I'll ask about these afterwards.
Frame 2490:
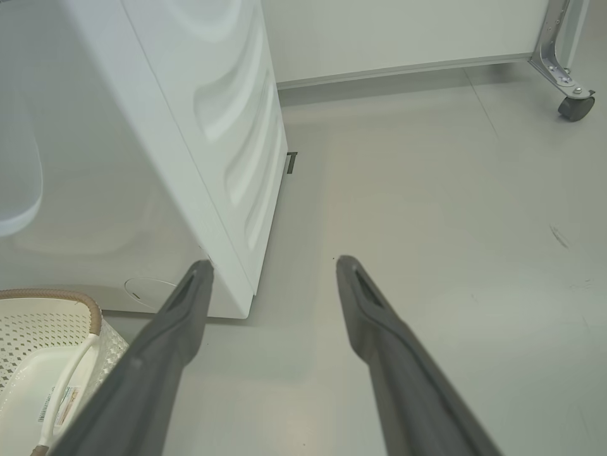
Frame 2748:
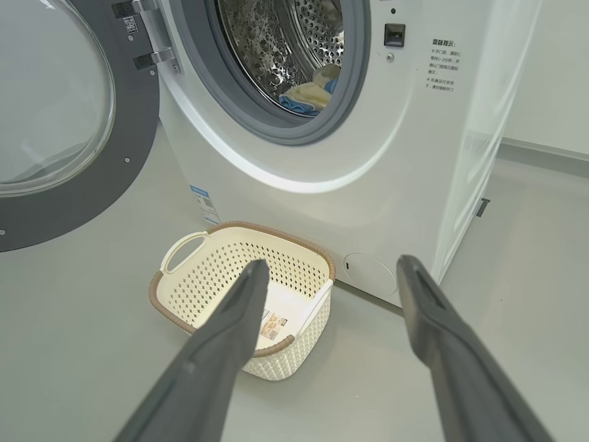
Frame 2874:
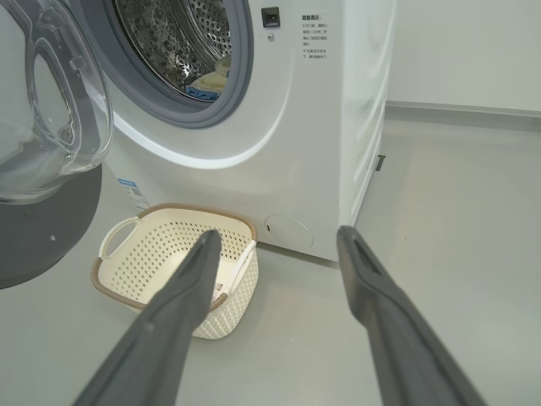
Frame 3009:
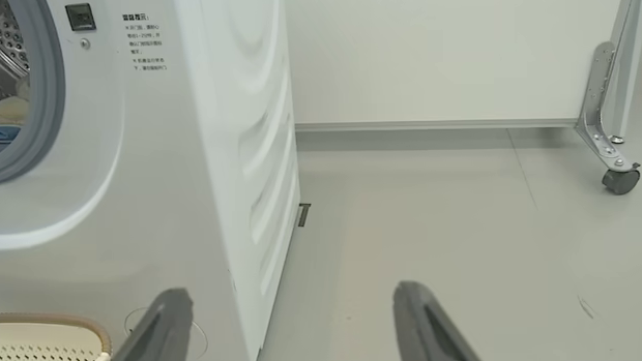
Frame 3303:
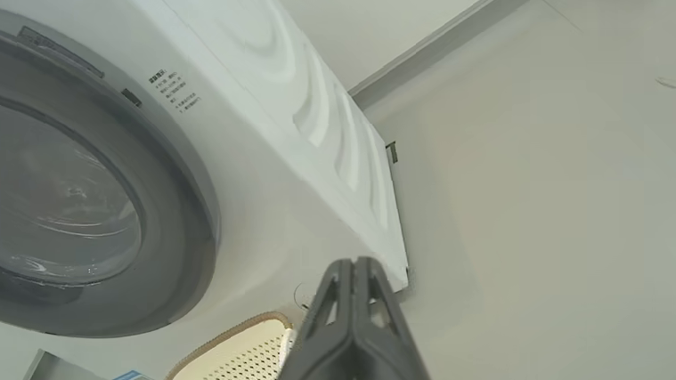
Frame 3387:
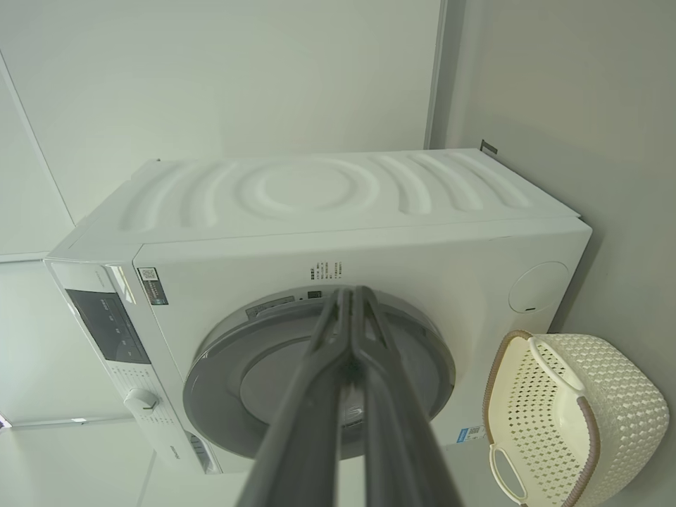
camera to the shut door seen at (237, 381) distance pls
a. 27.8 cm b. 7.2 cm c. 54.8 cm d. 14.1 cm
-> c.
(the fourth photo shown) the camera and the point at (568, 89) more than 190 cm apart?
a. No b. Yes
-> a.
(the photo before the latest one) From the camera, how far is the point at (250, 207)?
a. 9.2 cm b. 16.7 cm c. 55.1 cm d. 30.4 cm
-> c.
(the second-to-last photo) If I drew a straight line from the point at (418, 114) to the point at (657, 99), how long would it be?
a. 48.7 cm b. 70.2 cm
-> a.
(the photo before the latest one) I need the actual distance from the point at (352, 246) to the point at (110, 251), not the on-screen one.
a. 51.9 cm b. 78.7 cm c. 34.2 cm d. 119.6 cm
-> c.
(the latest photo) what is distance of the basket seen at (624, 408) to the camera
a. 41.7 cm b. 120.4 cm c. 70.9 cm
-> a.
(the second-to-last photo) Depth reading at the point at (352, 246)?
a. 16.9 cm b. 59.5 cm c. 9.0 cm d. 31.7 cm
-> b.
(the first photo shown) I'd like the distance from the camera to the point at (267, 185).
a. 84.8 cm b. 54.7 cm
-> b.
